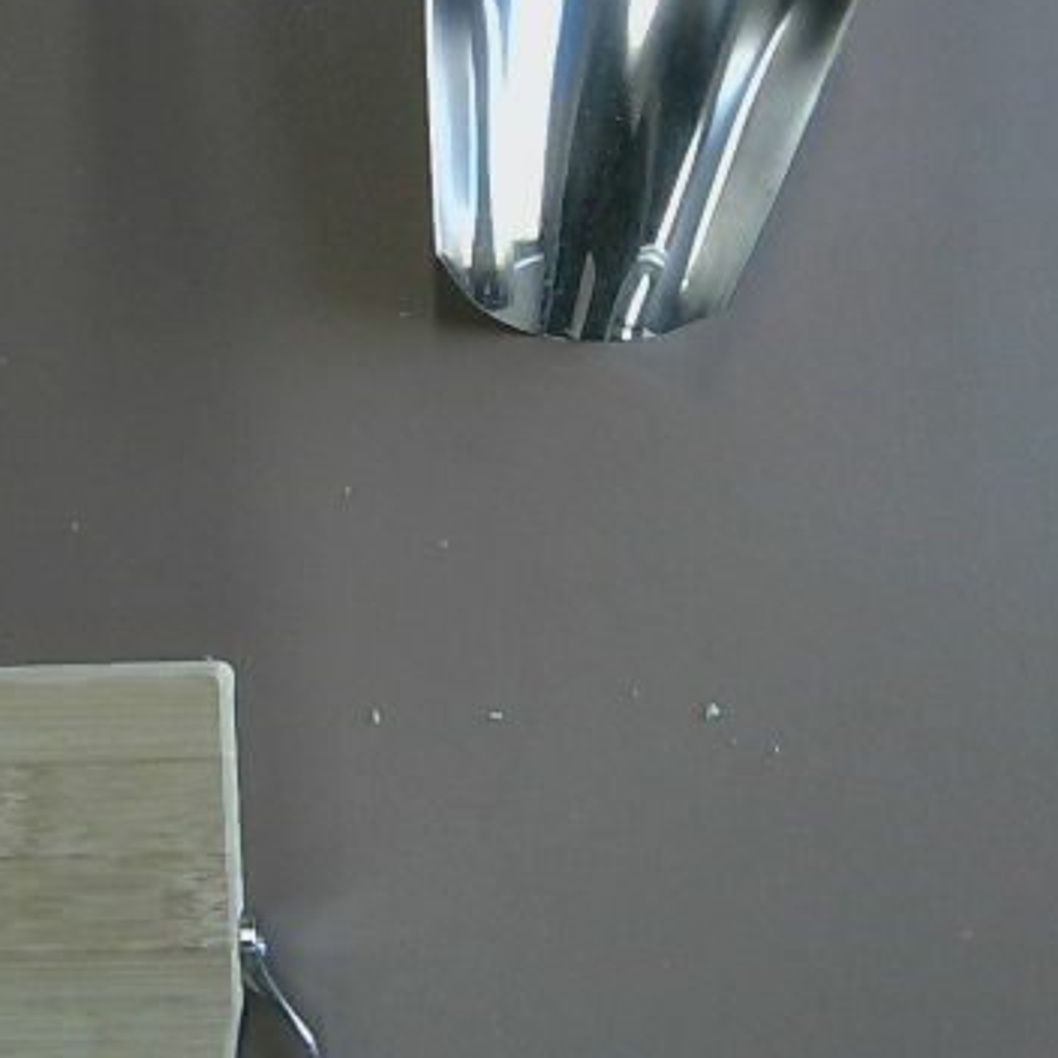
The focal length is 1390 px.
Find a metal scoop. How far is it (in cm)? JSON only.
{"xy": [653, 4], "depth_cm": 31.3}
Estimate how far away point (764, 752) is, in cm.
33.5
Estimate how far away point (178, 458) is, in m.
0.340
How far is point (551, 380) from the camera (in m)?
0.336
